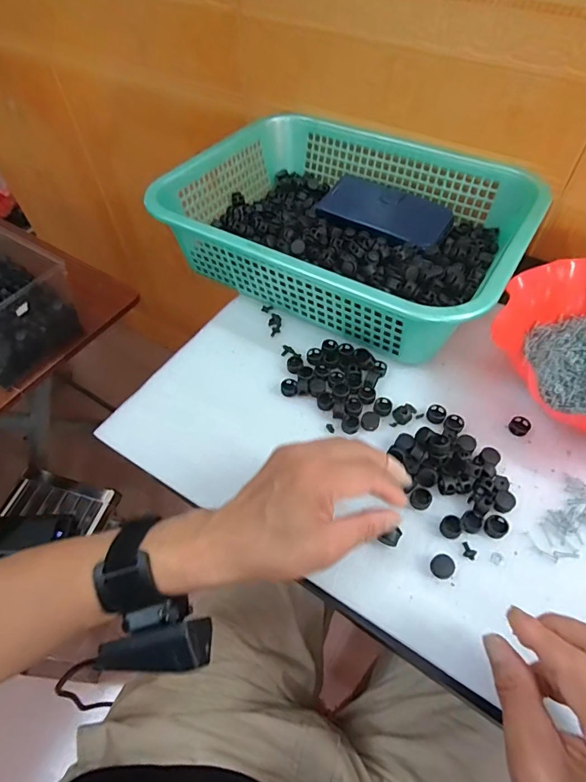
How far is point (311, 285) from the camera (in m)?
0.48
